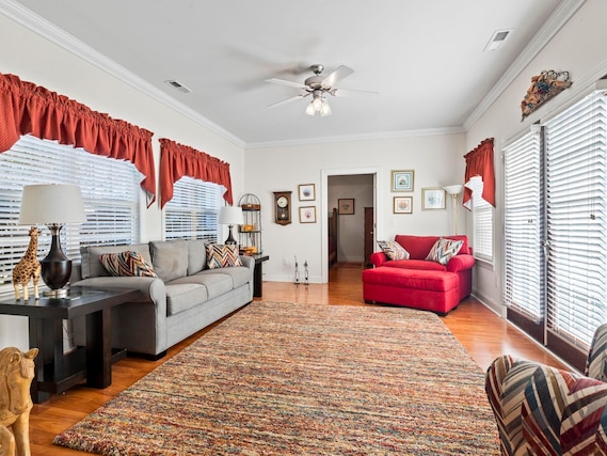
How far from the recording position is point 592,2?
2200 mm

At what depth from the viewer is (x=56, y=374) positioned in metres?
1.99

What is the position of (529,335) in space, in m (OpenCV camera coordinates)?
(2.17, 1.04, 3.16)

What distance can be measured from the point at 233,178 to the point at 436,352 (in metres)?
4.50

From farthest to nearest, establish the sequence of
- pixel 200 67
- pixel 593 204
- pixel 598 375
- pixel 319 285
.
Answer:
1. pixel 319 285
2. pixel 200 67
3. pixel 593 204
4. pixel 598 375

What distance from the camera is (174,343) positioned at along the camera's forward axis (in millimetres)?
2754

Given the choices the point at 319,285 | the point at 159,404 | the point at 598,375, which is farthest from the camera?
the point at 319,285

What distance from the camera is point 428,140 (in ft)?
18.5

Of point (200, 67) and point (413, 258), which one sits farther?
point (413, 258)

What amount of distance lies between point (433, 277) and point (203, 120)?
12.9 feet

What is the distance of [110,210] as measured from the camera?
327 cm

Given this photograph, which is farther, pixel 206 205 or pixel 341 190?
pixel 341 190

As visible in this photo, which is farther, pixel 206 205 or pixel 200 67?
pixel 206 205

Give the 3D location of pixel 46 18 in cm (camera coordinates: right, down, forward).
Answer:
(-200, -162, 237)

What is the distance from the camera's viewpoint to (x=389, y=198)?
19.1ft

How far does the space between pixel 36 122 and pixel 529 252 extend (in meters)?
4.42

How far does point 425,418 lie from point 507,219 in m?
2.72

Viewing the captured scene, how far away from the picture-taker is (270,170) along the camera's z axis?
631 cm

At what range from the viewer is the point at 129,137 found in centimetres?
333

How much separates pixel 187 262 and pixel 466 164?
4382 mm

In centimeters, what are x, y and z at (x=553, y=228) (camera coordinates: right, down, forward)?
(207, 0, 275)

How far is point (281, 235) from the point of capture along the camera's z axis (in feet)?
20.6

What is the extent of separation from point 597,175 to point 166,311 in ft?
10.8
